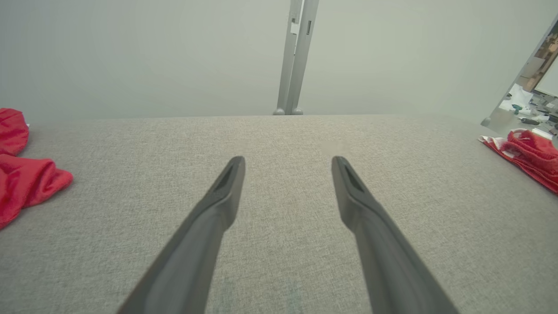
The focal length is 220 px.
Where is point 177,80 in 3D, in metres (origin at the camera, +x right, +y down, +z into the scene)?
(-0.272, -0.206, 0.578)

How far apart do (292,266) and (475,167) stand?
1.145 ft

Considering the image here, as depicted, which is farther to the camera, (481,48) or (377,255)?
(481,48)

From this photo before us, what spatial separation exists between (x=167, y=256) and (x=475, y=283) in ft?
0.832

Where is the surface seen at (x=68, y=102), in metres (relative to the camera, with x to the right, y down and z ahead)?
(-0.532, -0.138, 0.526)

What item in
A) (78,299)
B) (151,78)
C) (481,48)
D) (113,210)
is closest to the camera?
(78,299)

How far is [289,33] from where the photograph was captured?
1.940 feet

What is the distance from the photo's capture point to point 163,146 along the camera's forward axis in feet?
0.903

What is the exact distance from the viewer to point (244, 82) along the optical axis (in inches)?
24.95

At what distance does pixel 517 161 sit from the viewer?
14.40 inches

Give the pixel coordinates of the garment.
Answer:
(533, 153)

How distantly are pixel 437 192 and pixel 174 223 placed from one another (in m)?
0.303

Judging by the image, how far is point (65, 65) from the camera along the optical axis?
47.9cm

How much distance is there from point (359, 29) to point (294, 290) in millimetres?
713

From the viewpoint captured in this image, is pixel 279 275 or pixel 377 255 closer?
pixel 377 255

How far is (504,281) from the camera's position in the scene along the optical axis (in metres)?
0.191

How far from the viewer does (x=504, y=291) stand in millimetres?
184

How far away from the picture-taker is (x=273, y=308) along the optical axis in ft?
0.498
